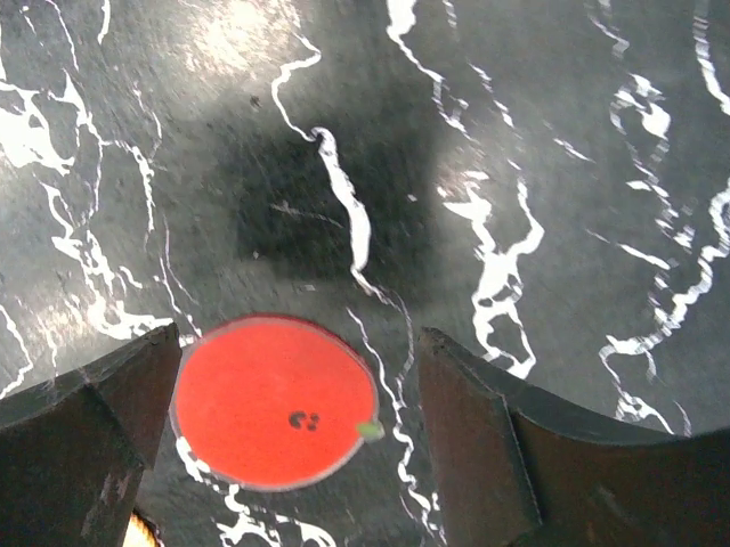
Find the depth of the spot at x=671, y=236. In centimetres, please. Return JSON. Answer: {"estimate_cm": 17.0}
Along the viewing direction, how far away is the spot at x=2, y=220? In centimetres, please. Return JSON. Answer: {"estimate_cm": 15.5}
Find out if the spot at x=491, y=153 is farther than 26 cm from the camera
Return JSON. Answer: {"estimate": false}
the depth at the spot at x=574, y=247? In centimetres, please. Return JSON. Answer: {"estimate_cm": 17.0}
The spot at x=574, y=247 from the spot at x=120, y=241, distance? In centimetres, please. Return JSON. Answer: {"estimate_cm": 15.2}
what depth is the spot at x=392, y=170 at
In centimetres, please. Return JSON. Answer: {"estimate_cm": 15.5}
